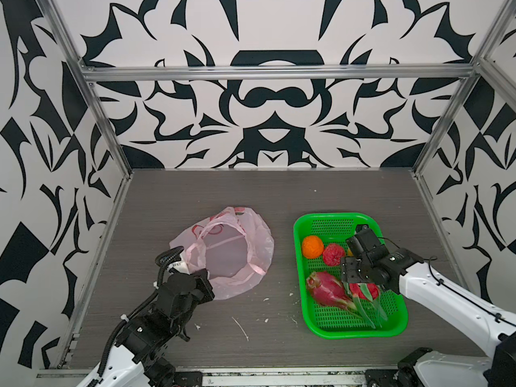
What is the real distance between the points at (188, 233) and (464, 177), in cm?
91.6
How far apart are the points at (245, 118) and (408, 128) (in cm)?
61.5
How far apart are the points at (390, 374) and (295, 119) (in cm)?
83.2
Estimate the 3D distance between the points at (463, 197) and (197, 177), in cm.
95.8
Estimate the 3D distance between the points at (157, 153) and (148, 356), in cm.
85.6
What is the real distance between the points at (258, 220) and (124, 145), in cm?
63.6
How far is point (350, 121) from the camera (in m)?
1.14
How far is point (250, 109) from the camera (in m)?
1.09
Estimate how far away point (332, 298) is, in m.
0.83
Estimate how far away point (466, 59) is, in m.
0.95
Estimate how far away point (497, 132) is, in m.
0.87
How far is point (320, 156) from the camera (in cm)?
125.2
